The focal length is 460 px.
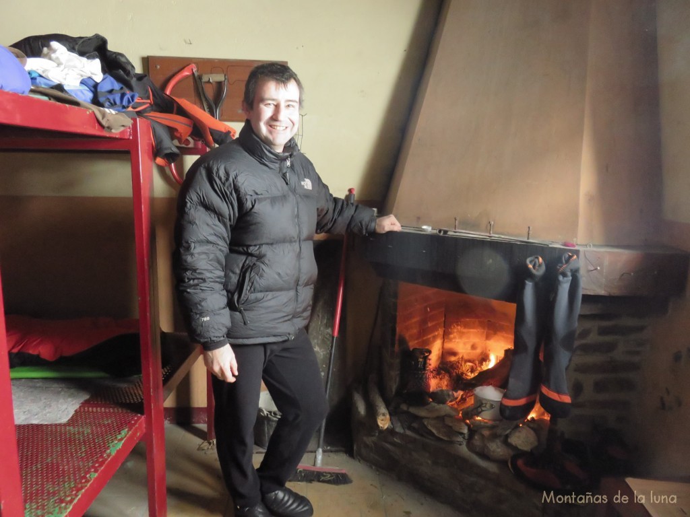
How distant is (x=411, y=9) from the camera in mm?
2145

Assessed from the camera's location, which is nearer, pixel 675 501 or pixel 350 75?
pixel 675 501

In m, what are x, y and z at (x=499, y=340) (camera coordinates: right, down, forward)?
(0.74, 0.39, 2.18)

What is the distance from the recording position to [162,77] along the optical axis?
2.09 m

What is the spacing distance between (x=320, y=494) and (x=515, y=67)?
1.93m

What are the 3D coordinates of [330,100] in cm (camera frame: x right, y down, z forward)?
(-7, -77, 221)

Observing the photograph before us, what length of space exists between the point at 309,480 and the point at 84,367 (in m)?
1.04

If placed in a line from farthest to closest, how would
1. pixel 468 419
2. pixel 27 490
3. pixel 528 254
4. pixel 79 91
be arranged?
1. pixel 468 419
2. pixel 528 254
3. pixel 79 91
4. pixel 27 490

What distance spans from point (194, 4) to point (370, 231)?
131cm

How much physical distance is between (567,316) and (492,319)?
67cm

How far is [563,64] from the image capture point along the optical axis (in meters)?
1.72

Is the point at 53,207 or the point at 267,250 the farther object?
the point at 53,207

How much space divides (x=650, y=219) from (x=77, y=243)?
8.19 ft

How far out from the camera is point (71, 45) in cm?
145

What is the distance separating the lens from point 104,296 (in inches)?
90.2

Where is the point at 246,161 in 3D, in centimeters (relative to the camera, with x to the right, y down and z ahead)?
(-31, -31, 145)

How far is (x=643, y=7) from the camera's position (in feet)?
5.72

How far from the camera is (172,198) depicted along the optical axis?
2.21 m

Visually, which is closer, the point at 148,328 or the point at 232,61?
the point at 148,328

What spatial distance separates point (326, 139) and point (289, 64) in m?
0.38

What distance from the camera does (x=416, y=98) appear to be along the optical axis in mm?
2219

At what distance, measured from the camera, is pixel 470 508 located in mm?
1842

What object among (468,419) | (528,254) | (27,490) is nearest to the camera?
(27,490)
